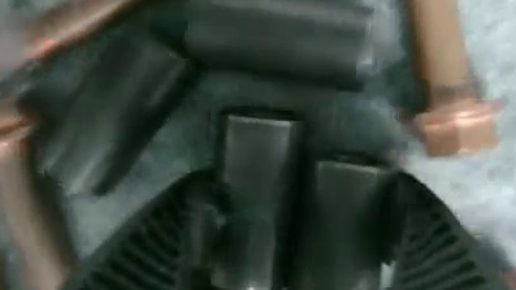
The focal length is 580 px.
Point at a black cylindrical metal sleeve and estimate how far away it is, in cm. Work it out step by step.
Pixel: (338, 249)
Edge pixels: (295, 248), (382, 256)
Span in the image = √((382 − 295)² + (256 − 248)²) = 87 px
True span ≈ 1.8 cm
Distance = focal length × true span ÷ span in the image = 580 × 1.8 ÷ 87 = 12.0 cm
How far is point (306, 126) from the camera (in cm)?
12.9
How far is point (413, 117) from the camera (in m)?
0.127
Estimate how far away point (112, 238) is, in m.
0.101
